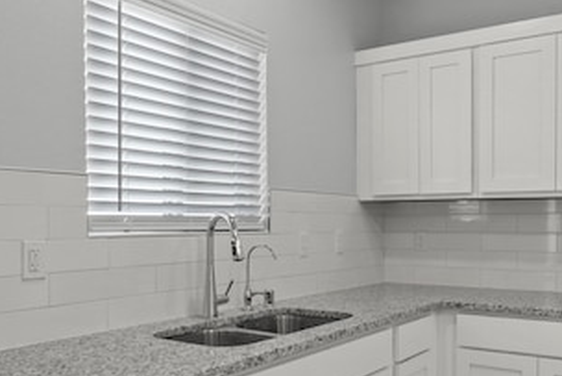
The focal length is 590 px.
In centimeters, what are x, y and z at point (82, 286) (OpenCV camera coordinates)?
(-63, 32, 199)

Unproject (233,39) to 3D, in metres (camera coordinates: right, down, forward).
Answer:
(-0.19, -0.63, 2.63)

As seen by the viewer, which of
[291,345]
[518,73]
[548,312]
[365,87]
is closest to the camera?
[291,345]

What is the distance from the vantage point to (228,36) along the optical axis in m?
2.60

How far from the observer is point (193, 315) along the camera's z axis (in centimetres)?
233

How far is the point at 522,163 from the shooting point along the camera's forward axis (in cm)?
280

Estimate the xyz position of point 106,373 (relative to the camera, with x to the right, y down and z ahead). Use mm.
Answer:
(-425, 458, 1499)

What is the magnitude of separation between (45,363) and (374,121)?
2209 mm

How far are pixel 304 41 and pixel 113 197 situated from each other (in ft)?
4.42

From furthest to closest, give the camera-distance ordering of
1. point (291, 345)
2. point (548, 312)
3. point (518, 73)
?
point (518, 73) → point (548, 312) → point (291, 345)

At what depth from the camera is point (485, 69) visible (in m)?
2.91

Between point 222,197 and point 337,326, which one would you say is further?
point 222,197

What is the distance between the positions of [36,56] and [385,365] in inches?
64.8

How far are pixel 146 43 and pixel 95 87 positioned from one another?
0.97ft

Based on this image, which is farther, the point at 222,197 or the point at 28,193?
the point at 222,197

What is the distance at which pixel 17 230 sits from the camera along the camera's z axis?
6.00 feet

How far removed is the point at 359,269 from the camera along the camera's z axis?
10.9 ft

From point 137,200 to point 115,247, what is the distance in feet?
0.69

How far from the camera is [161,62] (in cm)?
235

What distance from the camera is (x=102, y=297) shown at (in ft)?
6.70

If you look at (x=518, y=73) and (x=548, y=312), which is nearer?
(x=548, y=312)

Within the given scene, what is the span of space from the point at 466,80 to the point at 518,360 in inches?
54.8

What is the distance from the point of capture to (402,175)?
10.5ft
